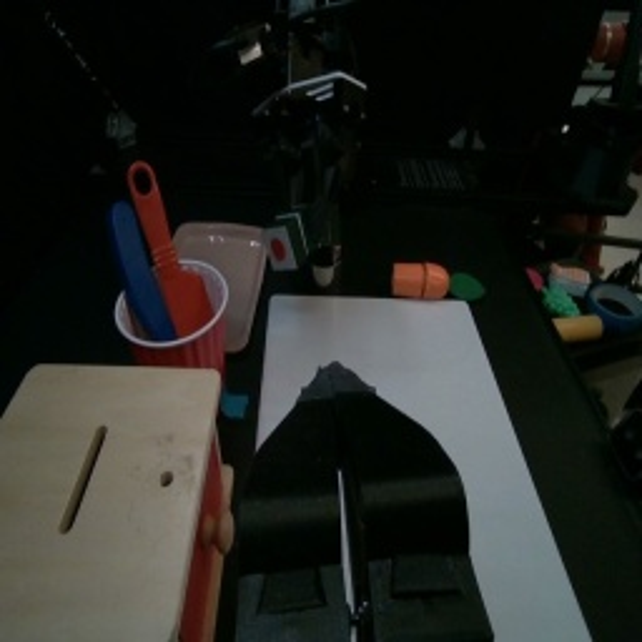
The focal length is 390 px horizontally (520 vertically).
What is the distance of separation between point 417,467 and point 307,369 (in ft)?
1.220

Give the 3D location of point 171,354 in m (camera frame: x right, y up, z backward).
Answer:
(-0.126, -0.017, -0.326)

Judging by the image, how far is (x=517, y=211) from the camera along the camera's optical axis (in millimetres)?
709

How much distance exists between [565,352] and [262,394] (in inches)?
14.66

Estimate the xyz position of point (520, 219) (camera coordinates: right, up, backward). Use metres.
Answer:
(0.371, 0.152, -0.717)

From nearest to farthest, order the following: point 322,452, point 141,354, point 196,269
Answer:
point 322,452, point 141,354, point 196,269

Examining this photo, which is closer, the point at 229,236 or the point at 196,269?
the point at 196,269

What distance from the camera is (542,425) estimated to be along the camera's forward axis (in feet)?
1.356

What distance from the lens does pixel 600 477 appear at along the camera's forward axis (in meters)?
0.377

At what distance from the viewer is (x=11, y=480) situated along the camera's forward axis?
0.238 meters

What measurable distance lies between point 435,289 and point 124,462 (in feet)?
1.321

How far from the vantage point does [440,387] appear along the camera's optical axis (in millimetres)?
439

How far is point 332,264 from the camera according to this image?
1.726 ft

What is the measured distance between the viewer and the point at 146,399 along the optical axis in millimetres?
278

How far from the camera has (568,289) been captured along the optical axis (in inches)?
30.84

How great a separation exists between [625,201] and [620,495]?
50.1cm

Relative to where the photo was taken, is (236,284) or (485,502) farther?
(236,284)

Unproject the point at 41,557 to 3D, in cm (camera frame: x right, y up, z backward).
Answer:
(-15.5, -9.6, -21.2)

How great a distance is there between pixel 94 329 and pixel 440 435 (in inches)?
17.19

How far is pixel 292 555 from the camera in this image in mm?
72

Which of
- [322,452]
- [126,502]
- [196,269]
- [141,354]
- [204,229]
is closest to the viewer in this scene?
[322,452]

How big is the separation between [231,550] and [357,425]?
40mm
